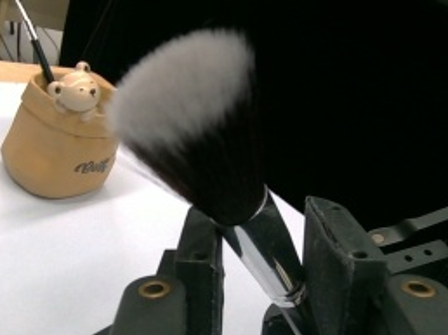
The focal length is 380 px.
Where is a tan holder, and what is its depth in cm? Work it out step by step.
Location: (59, 144)
Edges: (52, 69), (63, 198)
Span in the image = sqrt((63 - 52)^2 + (198 - 69)^2) = 129 px
Real span ≈ 9.9 cm
Depth = focal length * real span / span in the image = 380 * 9.9 / 129 = 29.2 cm
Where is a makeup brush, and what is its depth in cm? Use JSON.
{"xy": [205, 131], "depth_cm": 6.7}
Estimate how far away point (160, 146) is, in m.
0.067
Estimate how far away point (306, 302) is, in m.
0.112
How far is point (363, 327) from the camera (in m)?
0.080
